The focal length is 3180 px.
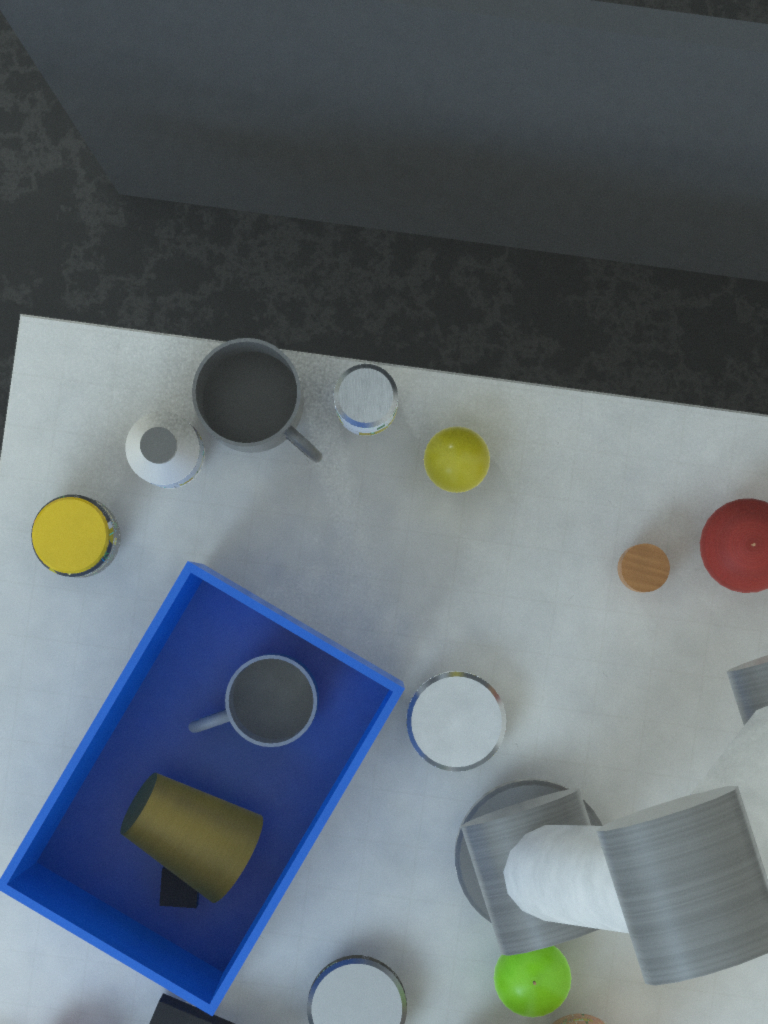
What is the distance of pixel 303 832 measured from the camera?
2.73 meters

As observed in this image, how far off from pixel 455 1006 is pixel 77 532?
0.52 metres

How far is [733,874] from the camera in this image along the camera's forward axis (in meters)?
2.11

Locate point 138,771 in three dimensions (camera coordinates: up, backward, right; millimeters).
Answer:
(-223, -2737, -211)

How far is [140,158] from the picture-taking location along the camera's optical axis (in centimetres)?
323.1

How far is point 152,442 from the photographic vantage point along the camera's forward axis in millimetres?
2602

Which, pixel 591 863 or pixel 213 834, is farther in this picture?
pixel 213 834

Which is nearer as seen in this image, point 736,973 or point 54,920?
point 54,920

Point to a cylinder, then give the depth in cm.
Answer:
[643,568], 270.2 cm

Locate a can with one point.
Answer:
(366, 399)

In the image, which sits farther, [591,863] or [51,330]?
[51,330]

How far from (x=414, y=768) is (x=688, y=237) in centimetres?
78.4

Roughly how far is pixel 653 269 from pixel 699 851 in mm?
1544

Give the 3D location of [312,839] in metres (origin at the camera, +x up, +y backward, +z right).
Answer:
(-0.259, -2.519, -0.057)

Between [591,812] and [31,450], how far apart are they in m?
0.57

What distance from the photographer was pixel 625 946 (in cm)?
273.6

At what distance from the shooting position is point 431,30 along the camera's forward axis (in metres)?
2.29

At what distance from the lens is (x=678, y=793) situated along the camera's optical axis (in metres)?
2.74

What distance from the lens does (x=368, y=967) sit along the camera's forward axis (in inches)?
106.30
